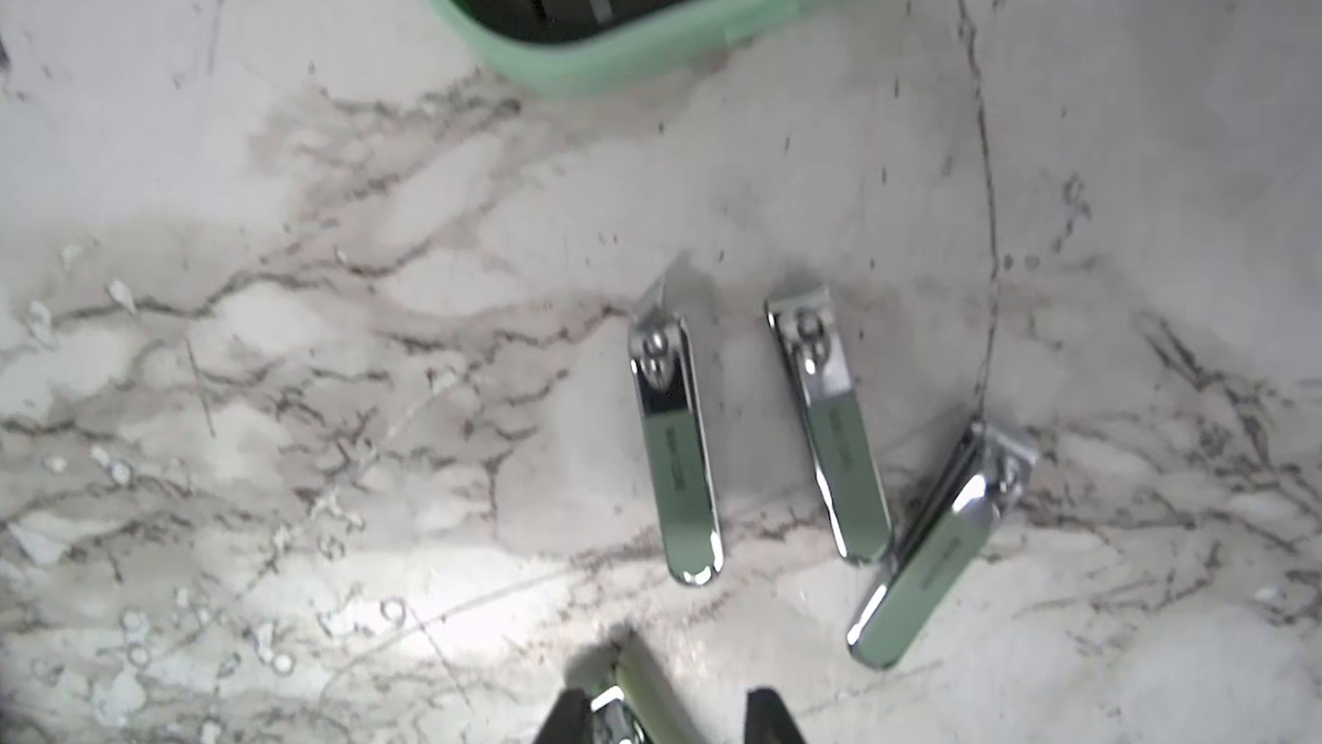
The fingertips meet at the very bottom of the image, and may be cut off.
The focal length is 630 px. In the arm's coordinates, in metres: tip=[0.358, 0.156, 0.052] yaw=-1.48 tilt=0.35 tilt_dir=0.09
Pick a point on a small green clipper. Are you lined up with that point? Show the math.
Small green clipper: pixel (667, 388)
Spot straight below the gripper: (677, 599)
Error right in the picture ≈ -0.003 m
Error up in the picture ≈ 0.045 m
Picture right, in the arm's axes = (cos(yaw), sin(yaw)) = (cos(-1.48), sin(-1.48)) = (0.091, -0.996)
Picture up, in the arm's axes = (-sin(yaw), cos(yaw)) = (0.996, 0.091)
Move = error right × picture right + error up × picture up = -0.003 × (0.091, -0.996) + 0.045 × (0.996, 0.091) = (0.045, 0.007) m
New position = tip + move = (0.358, 0.156) + (0.045, 0.007) = (0.403, 0.163) m
Distance to move = √(0.045² + 0.007²) = 0.046 m
Lined up (within 0.02 m)? 0.046 ≥ 0.02, so no
